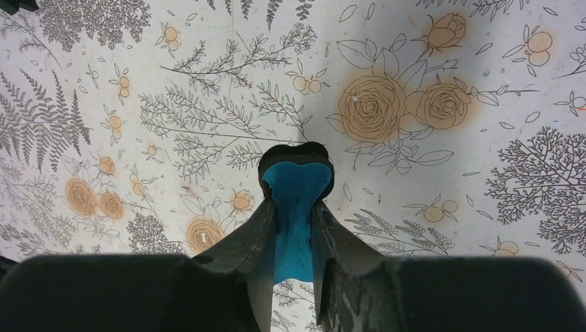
Depth of the spot at pixel 13,190 from the viewer? Reply in plain English.
12.9in.
So how far away from us is the blue eraser at 296,200 in this picture? Reply in plain English.
The blue eraser at 296,200 sits about 5.3in away.
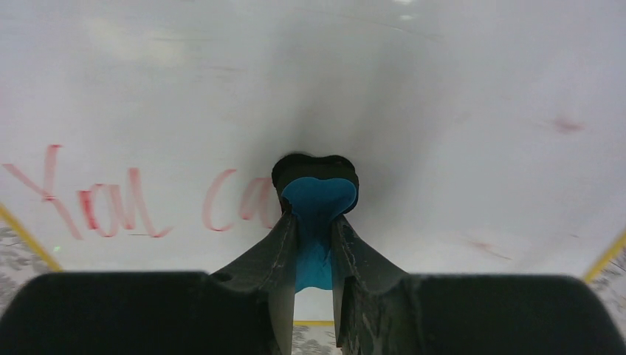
Depth of the spot at pixel 111,183 from the viewer? Reply in plain English.
6.5in.
So how far away from us is the spot at pixel 405,139 in this picture? Reply in plain English.
The spot at pixel 405,139 sits about 5.5in away.
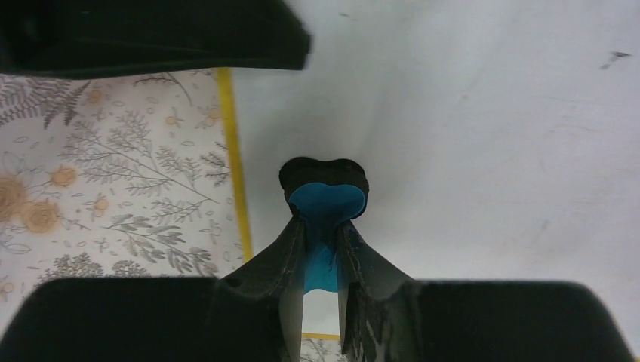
Depth of the spot at pixel 521,243 from the viewer? Reply in plain English.
6.8in.
So how far away from us is the spot at pixel 494,131 in this picture? Reply in plain English.
The spot at pixel 494,131 sits about 5.1in away.
